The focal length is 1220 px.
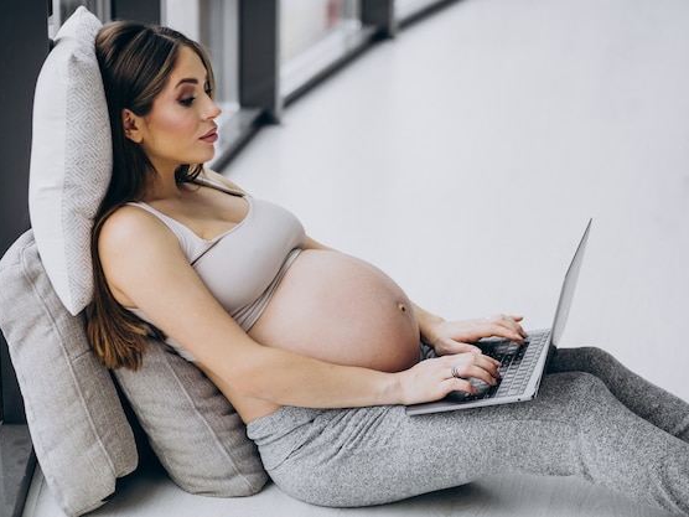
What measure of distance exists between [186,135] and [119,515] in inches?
26.9

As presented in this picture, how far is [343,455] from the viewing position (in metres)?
2.07

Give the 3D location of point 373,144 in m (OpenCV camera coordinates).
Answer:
(0.12, -0.46, 4.89)

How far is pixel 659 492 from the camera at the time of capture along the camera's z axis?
1945 millimetres

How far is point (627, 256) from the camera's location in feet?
12.2

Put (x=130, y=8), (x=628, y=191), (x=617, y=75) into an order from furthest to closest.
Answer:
1. (x=617, y=75)
2. (x=628, y=191)
3. (x=130, y=8)

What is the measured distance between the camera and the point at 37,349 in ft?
6.69

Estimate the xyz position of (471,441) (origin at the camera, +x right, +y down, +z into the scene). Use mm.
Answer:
(209, 302, 2014)

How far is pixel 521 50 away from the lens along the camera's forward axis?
6.59 metres

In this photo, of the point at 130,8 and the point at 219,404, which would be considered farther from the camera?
the point at 130,8

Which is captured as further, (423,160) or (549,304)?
(423,160)

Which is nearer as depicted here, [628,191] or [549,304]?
[549,304]

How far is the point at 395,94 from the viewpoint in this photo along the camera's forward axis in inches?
223

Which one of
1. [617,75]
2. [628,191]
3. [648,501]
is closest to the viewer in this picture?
[648,501]

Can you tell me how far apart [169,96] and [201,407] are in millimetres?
538

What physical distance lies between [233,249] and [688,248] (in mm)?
2134

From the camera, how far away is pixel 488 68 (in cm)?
614

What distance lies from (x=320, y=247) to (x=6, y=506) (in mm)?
753

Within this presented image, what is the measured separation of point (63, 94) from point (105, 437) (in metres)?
0.59

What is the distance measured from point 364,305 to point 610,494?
603mm

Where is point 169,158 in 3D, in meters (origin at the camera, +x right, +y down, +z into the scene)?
(-0.30, -0.17, 2.09)

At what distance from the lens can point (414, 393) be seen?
2041mm

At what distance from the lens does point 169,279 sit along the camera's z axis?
1.95 m
